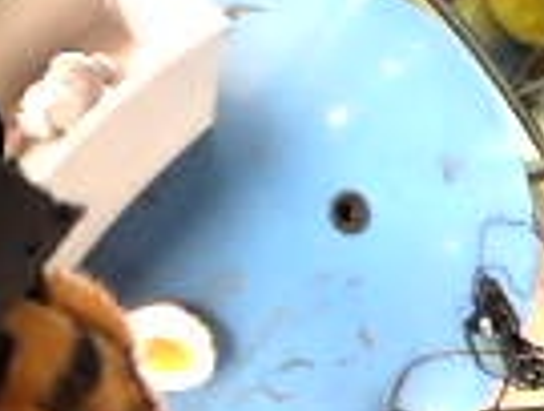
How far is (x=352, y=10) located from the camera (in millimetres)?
568

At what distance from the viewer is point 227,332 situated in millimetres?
410

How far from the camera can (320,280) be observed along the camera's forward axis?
0.44m

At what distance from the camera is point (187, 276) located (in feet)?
1.39

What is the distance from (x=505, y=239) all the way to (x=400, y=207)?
27.9 cm

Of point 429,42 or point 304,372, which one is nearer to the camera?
point 304,372

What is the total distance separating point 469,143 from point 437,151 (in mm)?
99

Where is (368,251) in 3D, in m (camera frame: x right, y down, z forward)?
(0.150, 0.072, 0.463)

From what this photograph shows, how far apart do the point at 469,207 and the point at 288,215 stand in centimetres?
36.3

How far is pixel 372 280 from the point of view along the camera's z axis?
454 millimetres

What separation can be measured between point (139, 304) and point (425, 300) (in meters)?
0.45

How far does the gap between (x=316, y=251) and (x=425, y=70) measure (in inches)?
17.68

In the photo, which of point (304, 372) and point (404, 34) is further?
point (404, 34)

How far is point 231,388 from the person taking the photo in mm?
390

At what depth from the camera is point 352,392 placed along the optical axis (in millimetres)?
412

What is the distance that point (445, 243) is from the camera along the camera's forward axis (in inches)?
19.26

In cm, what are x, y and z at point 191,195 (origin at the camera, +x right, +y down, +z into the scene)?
(-11.5, -1.6, 45.0)

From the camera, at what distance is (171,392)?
37.8 cm

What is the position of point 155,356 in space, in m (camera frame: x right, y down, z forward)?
(-0.158, 0.177, 0.360)

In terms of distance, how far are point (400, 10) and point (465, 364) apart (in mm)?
782
